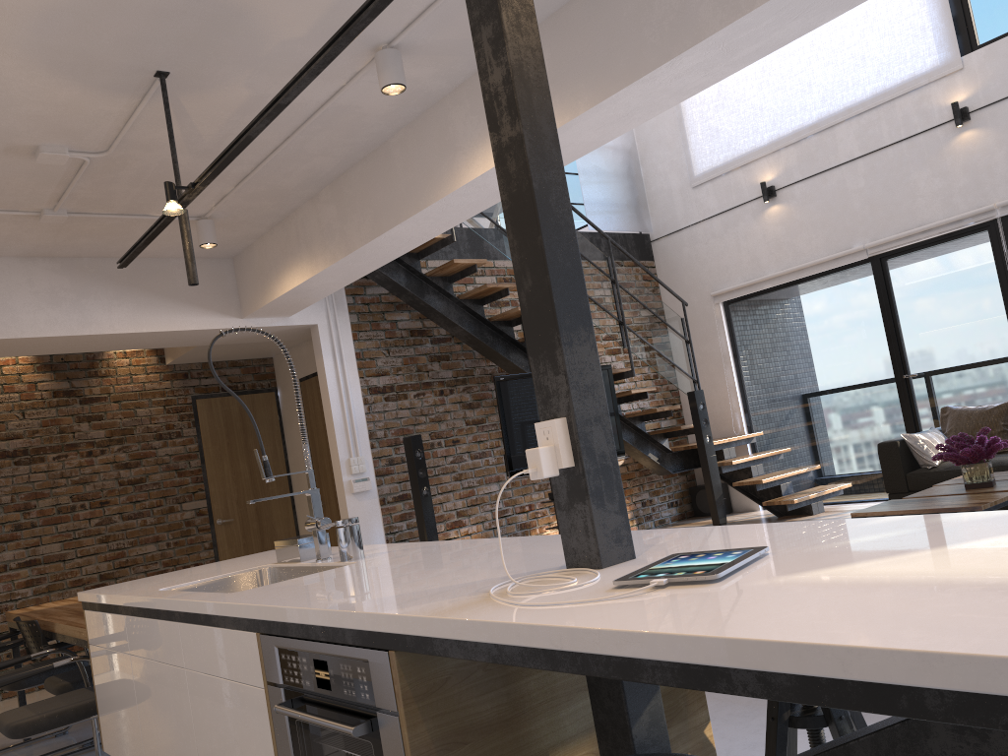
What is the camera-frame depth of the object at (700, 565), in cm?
145.6
